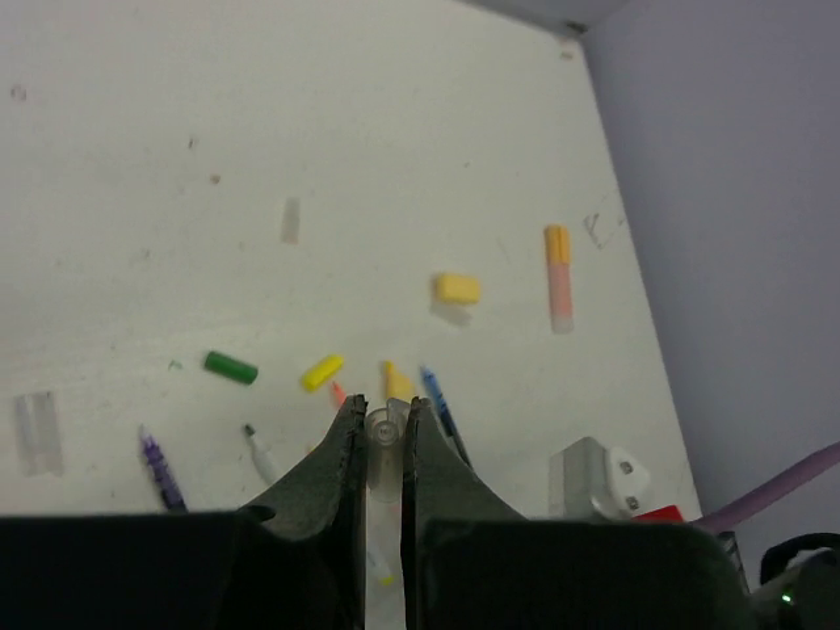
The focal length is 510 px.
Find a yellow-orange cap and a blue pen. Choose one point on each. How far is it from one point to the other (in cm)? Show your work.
Yellow-orange cap: pixel (558, 246), depth ≈ 55.0 cm
Blue pen: pixel (429, 381), depth ≈ 41.6 cm
Difference across the image ≈ 18.9 cm
Depth difference = 55.0 - 41.6 = 13.4 cm
Total distance = sqrt(difference across the image^2 + depth difference^2) = sqrt(18.9^2 + 13.4^2) = 23.2 cm
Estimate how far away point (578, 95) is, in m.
0.66
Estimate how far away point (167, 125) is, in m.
0.33
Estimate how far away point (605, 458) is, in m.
0.22
